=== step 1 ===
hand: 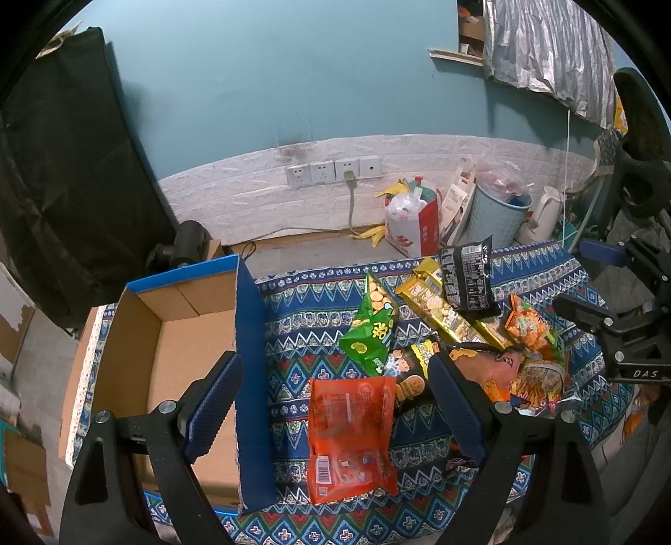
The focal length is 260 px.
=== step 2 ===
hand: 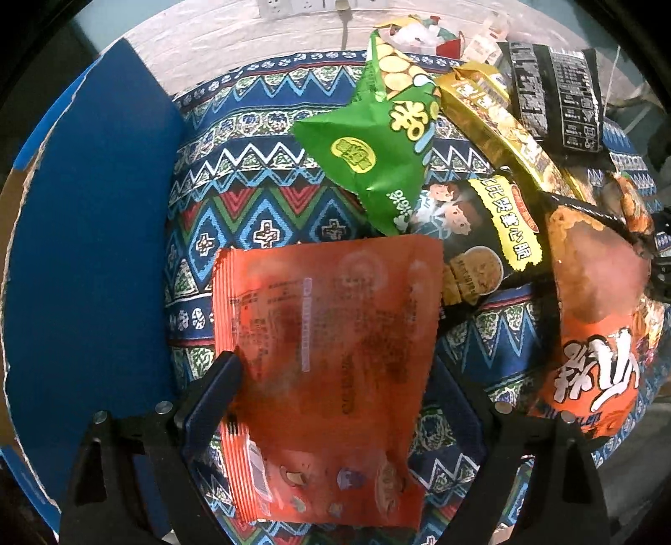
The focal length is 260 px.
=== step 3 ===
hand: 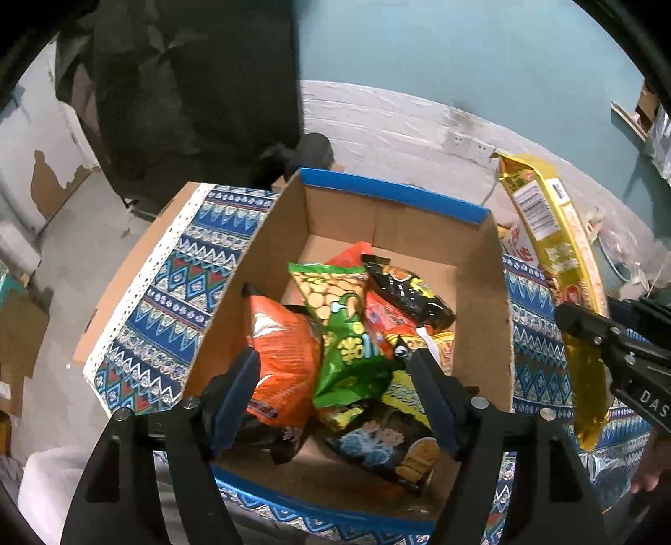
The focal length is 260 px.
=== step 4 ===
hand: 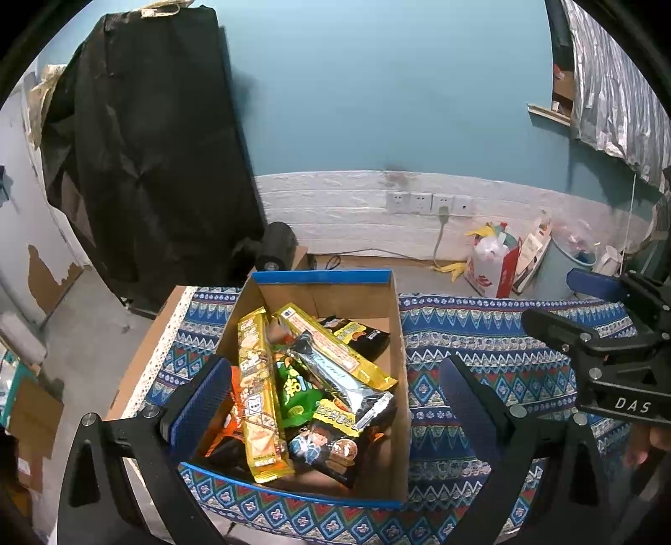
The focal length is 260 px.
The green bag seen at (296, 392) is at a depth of 27.7 cm.
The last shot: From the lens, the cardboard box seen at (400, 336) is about 28.8 cm away.
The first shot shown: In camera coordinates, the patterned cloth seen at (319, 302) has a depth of 38.2 cm.
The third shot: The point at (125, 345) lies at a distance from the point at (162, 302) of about 8.5 cm.
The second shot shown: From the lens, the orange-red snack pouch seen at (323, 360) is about 10.0 cm away.
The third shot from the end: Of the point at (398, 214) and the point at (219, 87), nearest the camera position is the point at (398, 214).
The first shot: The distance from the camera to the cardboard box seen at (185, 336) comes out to 37.9 cm.
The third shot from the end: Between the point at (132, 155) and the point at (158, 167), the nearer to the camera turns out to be the point at (132, 155).
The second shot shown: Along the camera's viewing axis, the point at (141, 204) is 11.9 cm out.
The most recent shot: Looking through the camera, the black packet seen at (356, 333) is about 37.2 cm away.
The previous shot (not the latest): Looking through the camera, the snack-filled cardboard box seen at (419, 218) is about 28.1 cm away.
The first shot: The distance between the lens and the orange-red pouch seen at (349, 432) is 23.5 cm.
